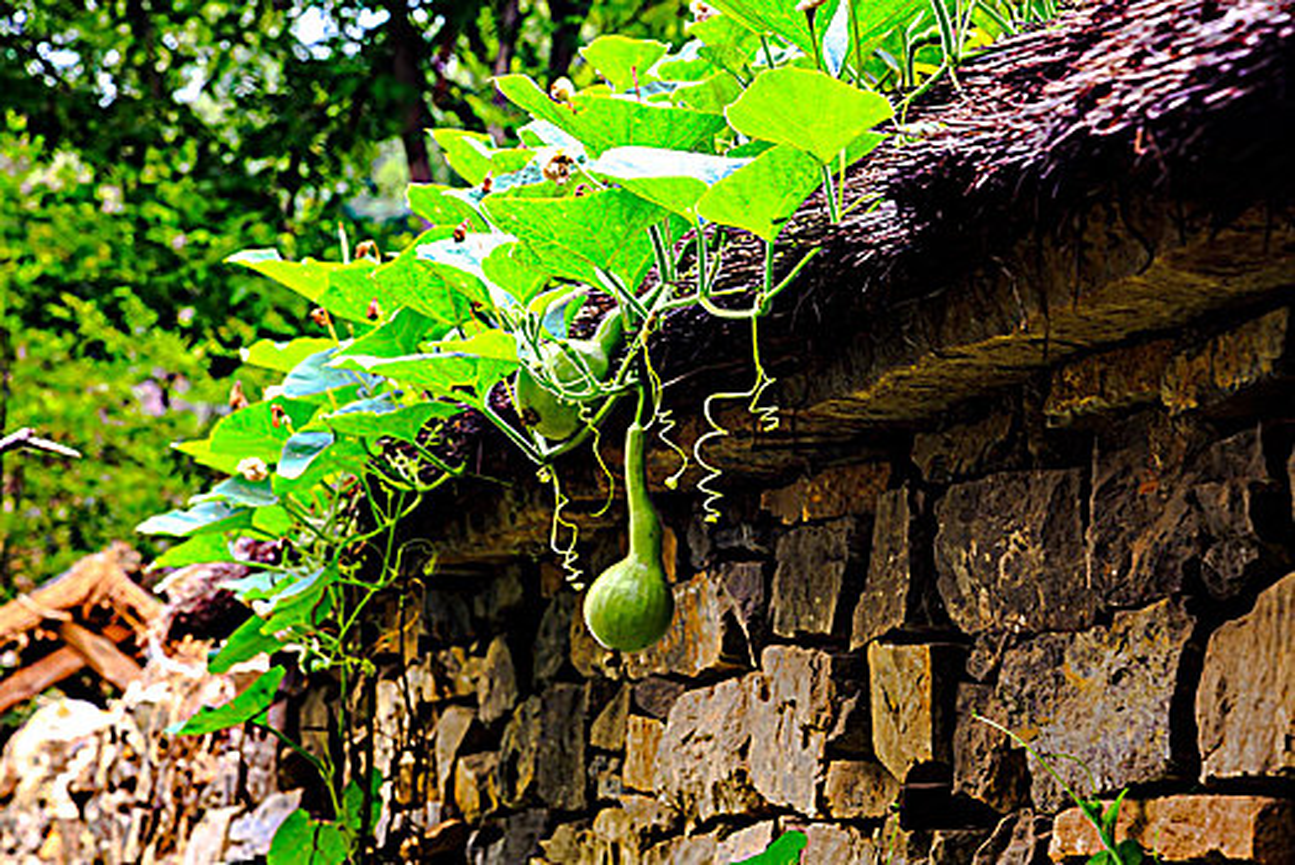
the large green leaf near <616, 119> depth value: 2.18 meters
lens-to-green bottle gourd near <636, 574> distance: 2.35 meters
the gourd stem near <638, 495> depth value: 2.36 meters
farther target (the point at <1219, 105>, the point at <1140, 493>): the point at <1140, 493>
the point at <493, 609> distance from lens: 3.37 meters
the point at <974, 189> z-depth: 1.95 meters
